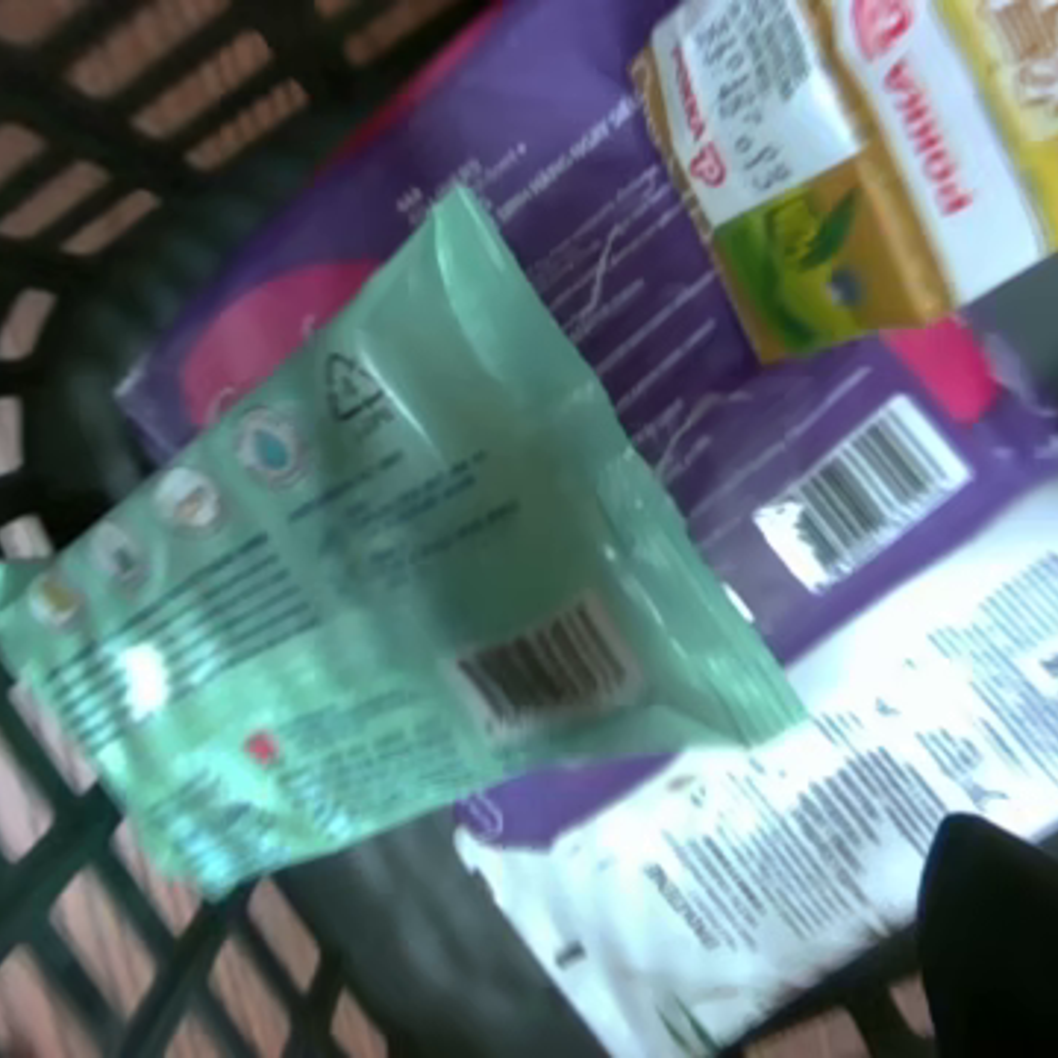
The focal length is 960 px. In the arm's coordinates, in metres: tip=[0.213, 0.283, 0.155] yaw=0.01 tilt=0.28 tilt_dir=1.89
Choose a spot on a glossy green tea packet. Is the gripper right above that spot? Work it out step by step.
Glossy green tea packet: pixel (392, 606)
Spot straight below the gripper: (438, 673)
Error right in the image ≈ -0.008 m
Error up in the image ≈ 0.010 m
Image right, in the arm's axes = (cos(yaw), sin(yaw)) = (cos(0.01), sin(0.01)) = (1.000, 0.010)
Image up, in the arm's axes = (-sin(yaw), cos(yaw)) = (-0.010, 1.000)
Move = error right · image right + error up · image up = -0.008 · (1.000, 0.010) + 0.010 · (-0.010, 1.000) = (-0.008, 0.010) m
Target = tip + move = (0.213, 0.283) + (-0.008, 0.010) = (0.205, 0.293) m
Length of the move = √((-0.008)² + 0.010²) = 0.013 m
Lined up (within 0.02 m)? 0.013 < 0.02, so yes
